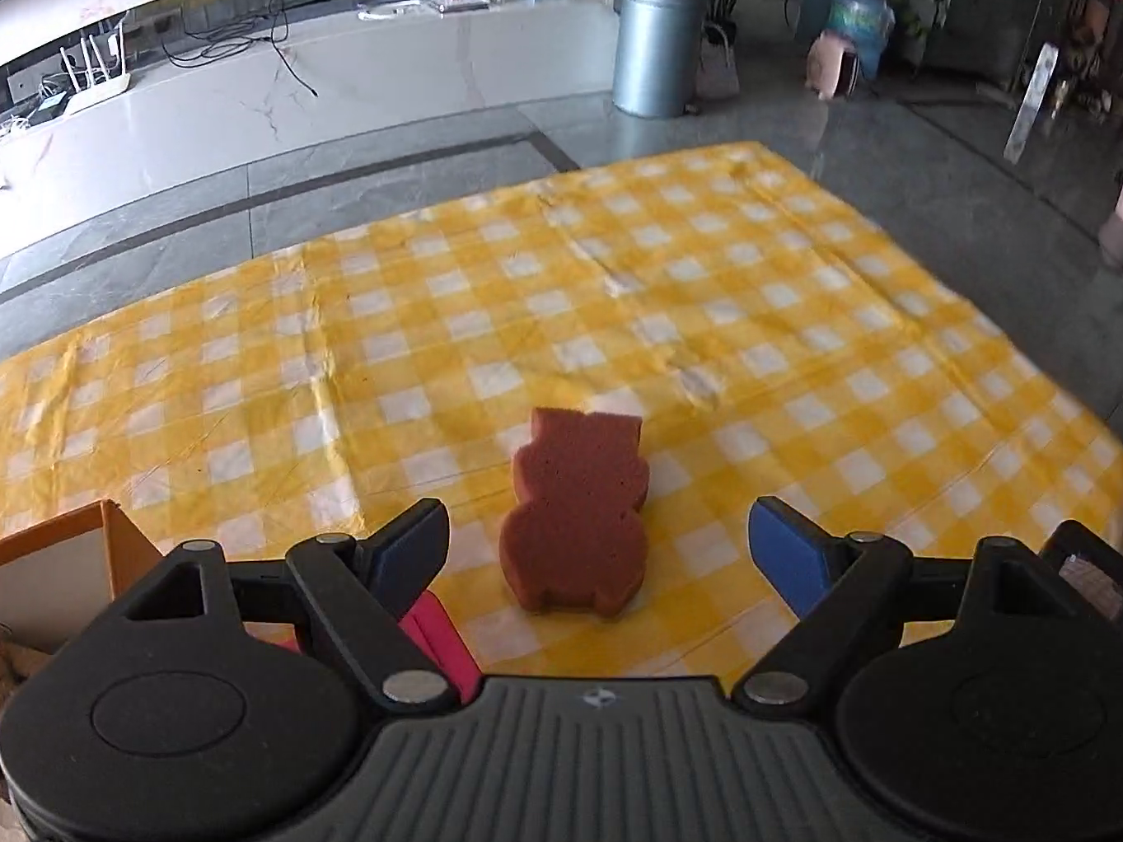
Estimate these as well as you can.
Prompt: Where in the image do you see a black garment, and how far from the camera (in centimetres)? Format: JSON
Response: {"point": null, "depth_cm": null}

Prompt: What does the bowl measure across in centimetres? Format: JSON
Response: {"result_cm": null}

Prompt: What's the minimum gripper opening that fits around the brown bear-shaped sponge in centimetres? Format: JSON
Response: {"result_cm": 6.5}

